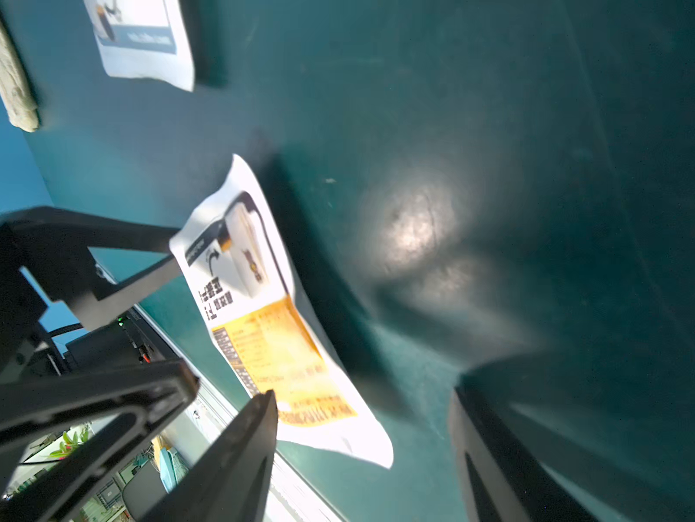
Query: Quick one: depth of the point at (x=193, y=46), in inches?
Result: 4.4 inches
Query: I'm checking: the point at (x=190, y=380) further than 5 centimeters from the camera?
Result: yes
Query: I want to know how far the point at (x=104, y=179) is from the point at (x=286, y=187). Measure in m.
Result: 0.228 meters
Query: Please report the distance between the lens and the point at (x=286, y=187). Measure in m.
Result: 0.112 meters
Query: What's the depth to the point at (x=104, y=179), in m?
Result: 0.247 meters
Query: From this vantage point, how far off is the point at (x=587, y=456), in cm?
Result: 8.0 centimeters
